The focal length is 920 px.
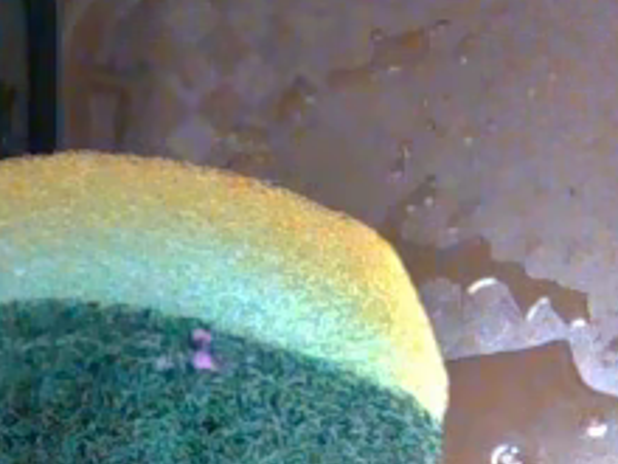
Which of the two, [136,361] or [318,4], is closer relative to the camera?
[136,361]

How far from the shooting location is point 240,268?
0.07 metres

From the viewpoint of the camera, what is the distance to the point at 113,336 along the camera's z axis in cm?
6.9

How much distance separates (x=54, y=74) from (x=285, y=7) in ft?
0.24

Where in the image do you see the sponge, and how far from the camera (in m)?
(127, 352), 0.070 m

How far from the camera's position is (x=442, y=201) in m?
0.30

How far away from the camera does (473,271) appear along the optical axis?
308mm

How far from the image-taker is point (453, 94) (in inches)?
11.68

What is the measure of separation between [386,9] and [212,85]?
5.7 cm

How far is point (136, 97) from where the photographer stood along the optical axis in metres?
0.27

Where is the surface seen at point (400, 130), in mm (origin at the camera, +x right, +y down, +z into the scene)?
(26, -31, 294)

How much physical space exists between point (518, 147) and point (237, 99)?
91 mm

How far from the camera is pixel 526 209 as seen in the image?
1.015ft

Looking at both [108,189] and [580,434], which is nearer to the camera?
[108,189]

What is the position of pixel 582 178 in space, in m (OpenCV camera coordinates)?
(0.084, -0.016, 0.313)

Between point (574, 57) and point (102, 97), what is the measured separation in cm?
14.6

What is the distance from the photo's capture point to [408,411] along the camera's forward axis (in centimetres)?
8.1

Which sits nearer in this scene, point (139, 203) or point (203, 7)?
point (139, 203)
